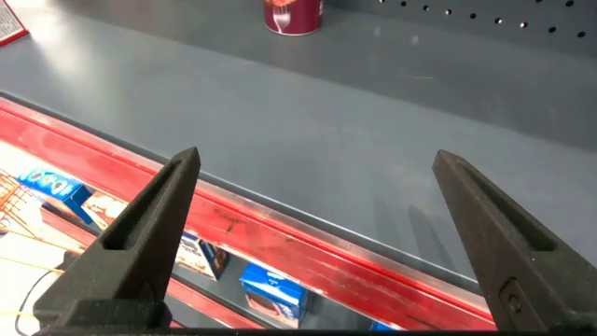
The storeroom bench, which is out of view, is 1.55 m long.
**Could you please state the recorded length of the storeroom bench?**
The storeroom bench is recorded as 1.55 m long.

**Tell me the distance between the camera and the shelf seen at (326,103). In cm, please. No need to be exact.**
24 cm.

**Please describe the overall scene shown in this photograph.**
The photograph looks down past two dark gripper fingers at a mostly empty grey shelf with a red front edge and a perforated back panel. A dark red cylindrical object stands near the back of the shelf. Several small boxes, some of them blue, are visible on a lower level.

**Farther one, point (576,180) or point (425,52)?**
Point (425,52).

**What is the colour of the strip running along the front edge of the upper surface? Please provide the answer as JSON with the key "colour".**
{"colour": "red"}

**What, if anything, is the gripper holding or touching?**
The gripper does not appear to be holding anything between its fingers.

